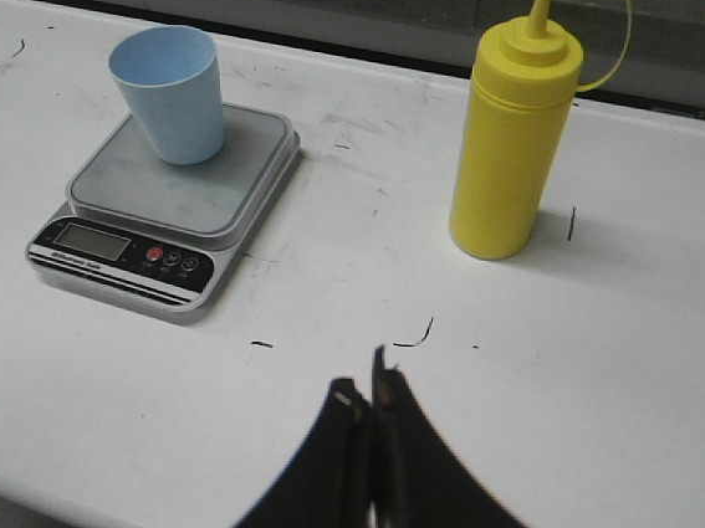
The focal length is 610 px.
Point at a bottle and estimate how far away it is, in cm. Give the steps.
Pixel: (529, 59)
Edges: (468, 109), (561, 131)
Size in pixels = √((561 − 468)² + (131 − 109)²) = 96 px
Real size ≈ 5.8 cm
Depth = focal length × real size ÷ size in pixels = 610 × 5.8 ÷ 96 = 36.9 cm
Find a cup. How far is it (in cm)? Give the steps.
Pixel: (164, 67)
Edges: (133, 115), (218, 72)
Size in pixels = √((218 − 133)² + (115 − 72)²) = 95 px
Real size ≈ 6.8 cm
Depth = focal length × real size ÷ size in pixels = 610 × 6.8 ÷ 95 = 43.7 cm
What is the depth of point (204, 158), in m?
0.48
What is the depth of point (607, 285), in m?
0.46
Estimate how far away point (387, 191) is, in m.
0.52
